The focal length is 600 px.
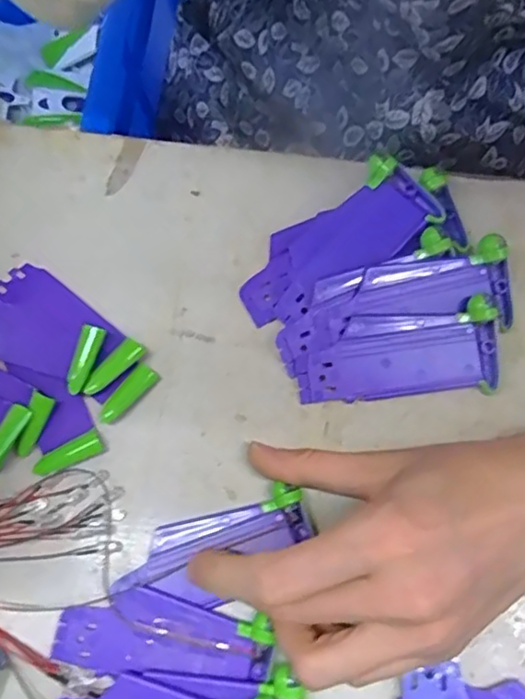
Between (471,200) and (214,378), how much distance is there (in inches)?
6.04

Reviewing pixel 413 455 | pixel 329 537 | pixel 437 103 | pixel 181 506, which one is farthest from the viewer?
pixel 437 103

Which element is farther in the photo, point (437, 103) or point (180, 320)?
point (437, 103)

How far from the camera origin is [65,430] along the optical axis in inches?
10.78

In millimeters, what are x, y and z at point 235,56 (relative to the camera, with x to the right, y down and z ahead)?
(-18, -192, 412)

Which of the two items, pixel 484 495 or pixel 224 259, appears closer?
pixel 484 495

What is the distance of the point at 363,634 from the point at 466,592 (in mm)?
39

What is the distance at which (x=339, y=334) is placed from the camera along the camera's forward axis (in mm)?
276

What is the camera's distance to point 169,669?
238 millimetres

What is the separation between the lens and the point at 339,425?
0.273 meters

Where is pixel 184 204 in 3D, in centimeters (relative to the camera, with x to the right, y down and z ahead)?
(-3.9, -7.3, 31.3)

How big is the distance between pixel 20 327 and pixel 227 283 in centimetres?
10.1

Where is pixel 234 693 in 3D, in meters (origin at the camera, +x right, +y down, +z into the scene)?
(-0.011, 0.135, 0.230)

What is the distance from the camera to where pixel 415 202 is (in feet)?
0.947

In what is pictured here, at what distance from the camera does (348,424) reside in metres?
0.272

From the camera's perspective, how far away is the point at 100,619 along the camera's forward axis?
24.7 cm

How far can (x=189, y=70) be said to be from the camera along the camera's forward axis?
412mm

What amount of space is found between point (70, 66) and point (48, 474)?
0.677 meters

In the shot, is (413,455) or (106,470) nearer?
(413,455)

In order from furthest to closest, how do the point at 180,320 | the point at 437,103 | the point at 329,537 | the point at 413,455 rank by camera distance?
the point at 437,103
the point at 180,320
the point at 413,455
the point at 329,537

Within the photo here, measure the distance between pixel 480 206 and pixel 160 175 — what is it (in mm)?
161

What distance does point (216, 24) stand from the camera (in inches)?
16.60

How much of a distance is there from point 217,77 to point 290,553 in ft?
1.069
